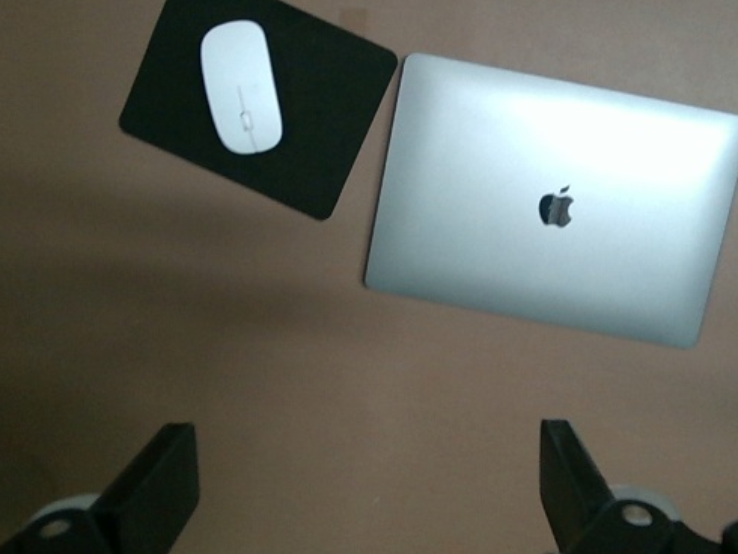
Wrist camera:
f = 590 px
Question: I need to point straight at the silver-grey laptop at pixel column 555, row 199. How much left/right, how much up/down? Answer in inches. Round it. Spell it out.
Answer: five inches to the right / two inches up

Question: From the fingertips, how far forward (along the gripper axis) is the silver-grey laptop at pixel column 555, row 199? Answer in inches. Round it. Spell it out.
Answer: fourteen inches

